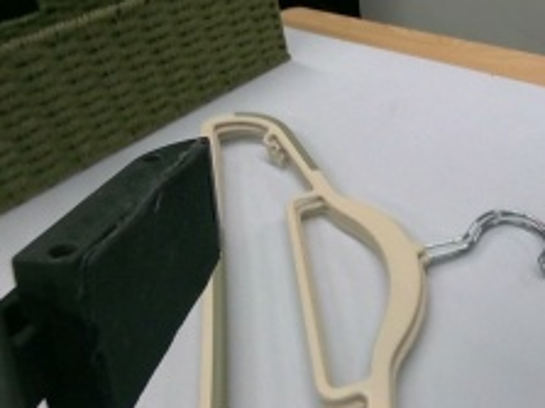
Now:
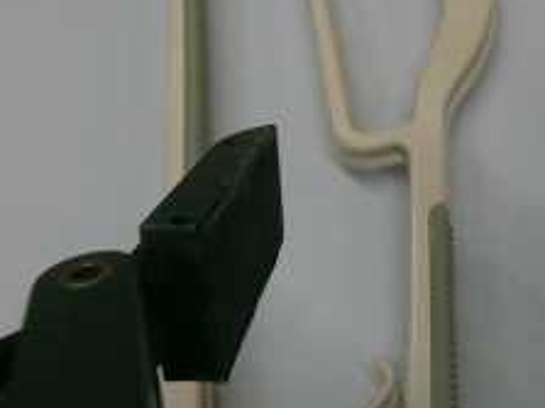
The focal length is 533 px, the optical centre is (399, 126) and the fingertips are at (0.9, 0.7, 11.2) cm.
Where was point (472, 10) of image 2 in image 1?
[408, 290]
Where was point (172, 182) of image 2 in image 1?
out of view
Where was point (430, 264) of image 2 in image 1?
out of view
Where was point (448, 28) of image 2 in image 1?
[393, 305]
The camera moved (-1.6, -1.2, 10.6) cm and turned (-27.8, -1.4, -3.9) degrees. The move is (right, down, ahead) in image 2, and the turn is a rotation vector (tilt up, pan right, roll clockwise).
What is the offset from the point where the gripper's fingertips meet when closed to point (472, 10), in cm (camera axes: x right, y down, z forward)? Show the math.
Same point in image 1: (408, 290)
Lens distortion: small
Corrected for the turn = (408, 290) rotated by (27.8, 1.4, 3.9) degrees = (419, 26)
Parallax in x = 419 − 472 = -53 px
Pixels from centre = 419 − 399 = 20 px
Depth = (focal length × move right − pixels from centre × move ahead) / parallax = (533 × (-1.6) − 20 × 10.6) / (-53) = (-852.8 − 212) / (-53) = -1064.8 / (-53) = 20.1 cm
Right of the camera = (x − centre x) × depth / focal length = (472 − 399) × 20.1 / 533 = 2.8 cm
Down from the camera = (y − centre y) × depth / focal length = (10 − 126) × 20.1 / 533 = -4.4 cm
From the fingertips = (right, down, depth) − fingertips = (2.8, -4.4, 20.1) − (0.9, 0.7, 11.2) = (1.9, -5.1, 8.9) cm
Would closing now pinch that exact spot? no
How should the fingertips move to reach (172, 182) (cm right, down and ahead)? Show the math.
Same point in image 1: out of view, so can't triangulate
Estimated depth ≈ 18.2 cm
Right of the camera = (x − centre x) × depth / focal length = (172 − 399) × 18.2 / 533 = -7.8 cm
Down from the camera = (y − centre y) × depth / focal length = (182 − 126) × 18.2 / 533 = 1.9 cm
From the fingertips = (right, down, depth) − fingertips = (-7.8, 1.9, 18.2) − (0.9, 0.7, 11.2) = (-8.7, 1.2, 7.0) cm
Would closing now pinch that exact spot? no
